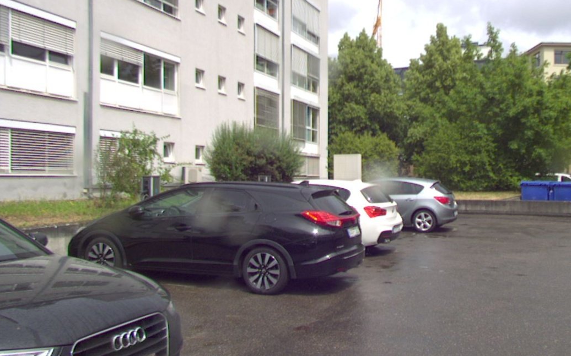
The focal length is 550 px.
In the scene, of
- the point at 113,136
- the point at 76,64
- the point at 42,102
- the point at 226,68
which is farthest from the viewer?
the point at 226,68

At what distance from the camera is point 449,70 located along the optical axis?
43.2 metres

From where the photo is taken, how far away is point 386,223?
33.3 feet

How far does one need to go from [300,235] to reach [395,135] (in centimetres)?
3927

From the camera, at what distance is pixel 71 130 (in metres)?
17.1

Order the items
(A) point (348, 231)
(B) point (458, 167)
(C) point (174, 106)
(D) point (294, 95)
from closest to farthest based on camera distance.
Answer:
(A) point (348, 231) → (C) point (174, 106) → (B) point (458, 167) → (D) point (294, 95)

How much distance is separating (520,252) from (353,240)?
5092mm

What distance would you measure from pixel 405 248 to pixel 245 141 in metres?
8.22

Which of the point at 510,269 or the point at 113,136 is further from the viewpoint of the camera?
the point at 113,136

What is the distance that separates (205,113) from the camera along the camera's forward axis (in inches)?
921

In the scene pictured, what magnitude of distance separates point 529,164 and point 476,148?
5.48 metres

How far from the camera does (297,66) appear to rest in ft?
105

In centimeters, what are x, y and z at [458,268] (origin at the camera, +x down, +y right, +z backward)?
(149, 293, -905)

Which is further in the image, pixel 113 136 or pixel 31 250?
pixel 113 136

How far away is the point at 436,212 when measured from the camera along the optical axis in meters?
14.5

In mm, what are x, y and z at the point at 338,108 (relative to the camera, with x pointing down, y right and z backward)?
(-5540, 4356, -44716)

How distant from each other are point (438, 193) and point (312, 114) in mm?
20393

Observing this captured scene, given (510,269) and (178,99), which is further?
(178,99)

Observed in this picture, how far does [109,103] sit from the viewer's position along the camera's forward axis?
18642 millimetres

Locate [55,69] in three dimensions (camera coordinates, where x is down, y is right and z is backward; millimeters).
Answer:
(-3071, -6579, -16748)

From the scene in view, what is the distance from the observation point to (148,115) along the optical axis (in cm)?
2012

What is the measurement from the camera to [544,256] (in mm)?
10225

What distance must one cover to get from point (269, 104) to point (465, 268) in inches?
818
